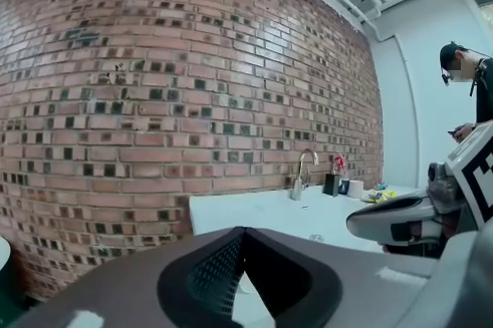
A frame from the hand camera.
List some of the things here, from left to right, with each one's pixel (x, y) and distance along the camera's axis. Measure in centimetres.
- metal faucet: [301, 183], 71.6 cm
- white sink: [316, 213], 59.8 cm
- black container: [331, 182], 78.2 cm
- white cup: [355, 191], 74.8 cm

